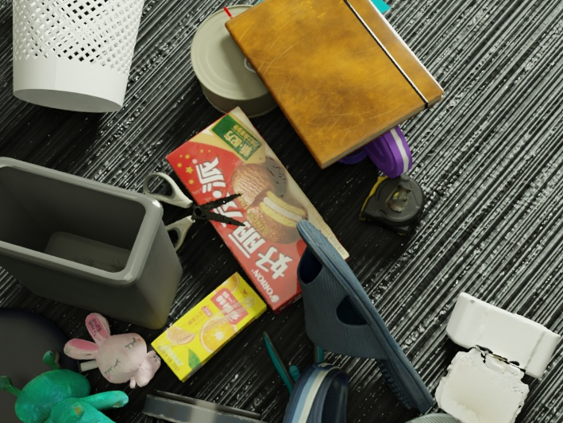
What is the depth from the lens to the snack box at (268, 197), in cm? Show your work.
Opposite edges: (187, 140), (298, 296)
Real size parallel to the image plane ~ 23.6 cm
Apparent size = sqrt((298 - 187)**2 + (296 - 140)**2) = 191 px
Focal length ~ 730 px
Distance from the camera = focal length * real size / apparent size = 730 * 23.6 / 191 = 90.2 cm
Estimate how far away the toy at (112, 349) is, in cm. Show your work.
Opposite edges: (71, 339), (146, 385)
Real size parallel to the image plane ~ 10.4 cm
Apparent size = sqrt((146 - 71)**2 + (385 - 339)**2) = 88 px
Distance from the camera = focal length * real size / apparent size = 730 * 10.4 / 88 = 86.3 cm
